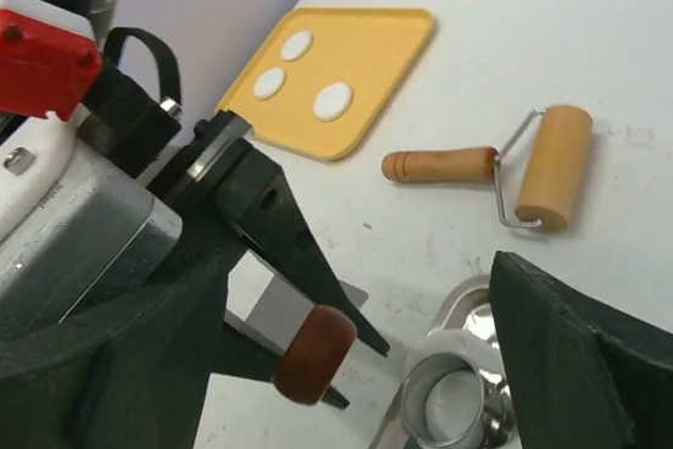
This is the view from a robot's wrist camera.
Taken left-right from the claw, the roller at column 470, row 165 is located 91 millimetres right.
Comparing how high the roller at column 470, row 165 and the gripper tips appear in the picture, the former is higher.
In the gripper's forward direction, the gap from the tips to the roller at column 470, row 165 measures 226 millimetres.
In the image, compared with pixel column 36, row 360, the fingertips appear higher.
